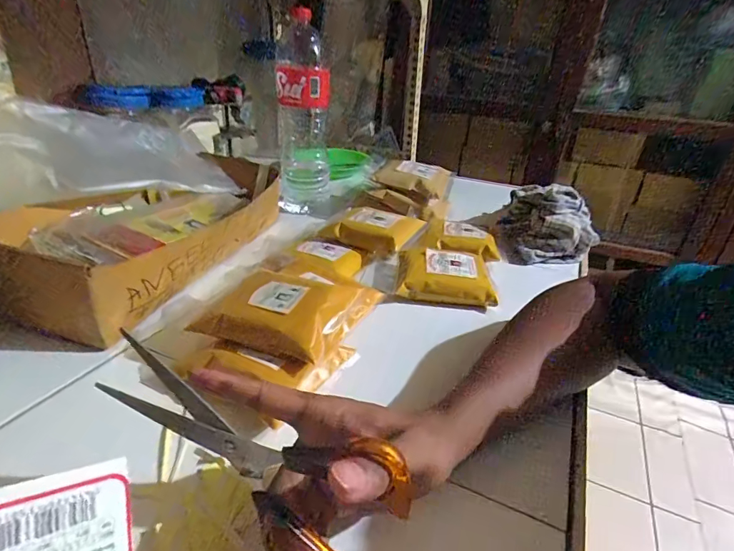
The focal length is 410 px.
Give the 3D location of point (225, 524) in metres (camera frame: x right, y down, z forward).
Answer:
(-0.088, 0.155, 0.256)

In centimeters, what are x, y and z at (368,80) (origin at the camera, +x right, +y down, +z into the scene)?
(0.4, -67.4, 142.2)

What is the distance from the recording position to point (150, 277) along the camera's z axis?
0.41 meters

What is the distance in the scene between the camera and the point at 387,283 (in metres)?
0.50

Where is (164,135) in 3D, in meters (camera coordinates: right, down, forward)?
(-0.312, -0.215, 0.636)

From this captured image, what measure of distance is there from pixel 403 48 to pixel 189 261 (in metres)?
0.96

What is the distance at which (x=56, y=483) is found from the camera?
0.16 meters

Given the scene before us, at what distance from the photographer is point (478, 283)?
504mm

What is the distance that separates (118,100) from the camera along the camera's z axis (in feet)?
2.19

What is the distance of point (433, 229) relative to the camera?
25.83 inches

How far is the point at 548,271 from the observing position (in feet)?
2.01

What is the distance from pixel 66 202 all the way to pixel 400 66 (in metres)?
1.03

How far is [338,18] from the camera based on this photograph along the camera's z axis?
43.65 inches

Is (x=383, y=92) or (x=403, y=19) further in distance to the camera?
(x=383, y=92)

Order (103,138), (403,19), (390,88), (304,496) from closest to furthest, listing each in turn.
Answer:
1. (304,496)
2. (103,138)
3. (403,19)
4. (390,88)

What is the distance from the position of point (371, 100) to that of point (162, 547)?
4.924ft

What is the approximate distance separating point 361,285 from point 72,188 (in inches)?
13.93

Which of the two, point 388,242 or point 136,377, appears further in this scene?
point 388,242

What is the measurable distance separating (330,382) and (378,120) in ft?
4.62

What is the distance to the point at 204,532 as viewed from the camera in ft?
0.82

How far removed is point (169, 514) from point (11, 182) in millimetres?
401

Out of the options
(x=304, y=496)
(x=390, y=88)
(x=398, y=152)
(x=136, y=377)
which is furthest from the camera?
(x=390, y=88)
